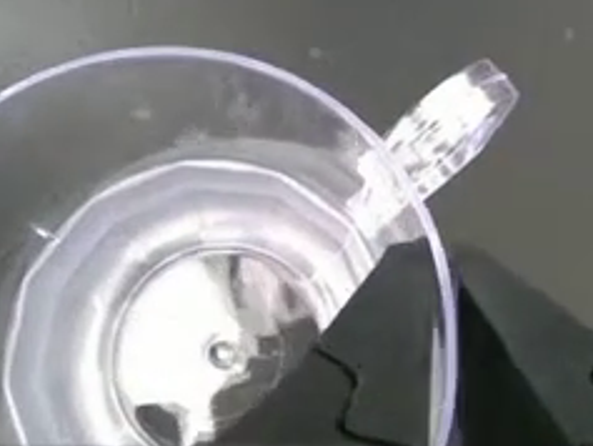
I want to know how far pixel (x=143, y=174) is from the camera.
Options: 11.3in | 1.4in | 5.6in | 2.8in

5.6in

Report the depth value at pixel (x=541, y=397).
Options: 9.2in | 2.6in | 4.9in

2.6in

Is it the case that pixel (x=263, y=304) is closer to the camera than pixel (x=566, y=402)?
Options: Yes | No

No

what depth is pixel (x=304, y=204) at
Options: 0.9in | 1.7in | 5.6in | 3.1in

5.6in

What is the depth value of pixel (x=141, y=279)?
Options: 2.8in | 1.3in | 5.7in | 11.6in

5.7in

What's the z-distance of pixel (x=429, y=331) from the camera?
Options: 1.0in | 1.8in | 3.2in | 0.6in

3.2in

